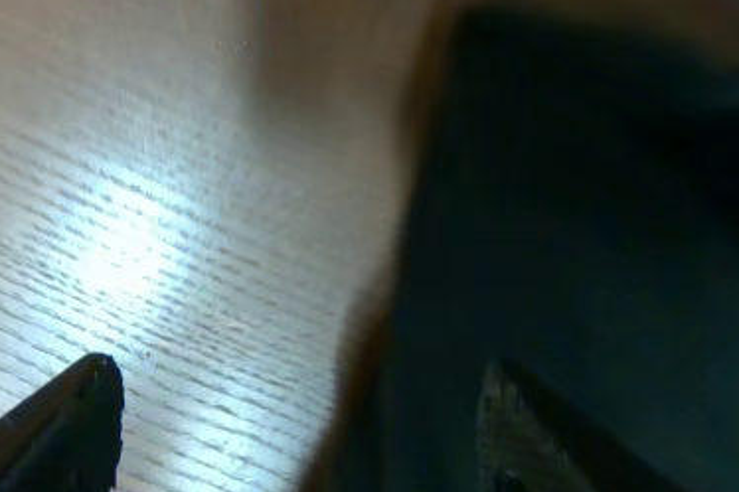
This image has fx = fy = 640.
Input: Say whether the arm needs to shift left or right to align with the dark fabric at x=660, y=240.
Output: right
Input: If the end effector travels 1 inch straight along where it's pointed, does it stop short of the dark fabric at x=660, y=240? Write 1 for yes and 0 for no.
Output: 1
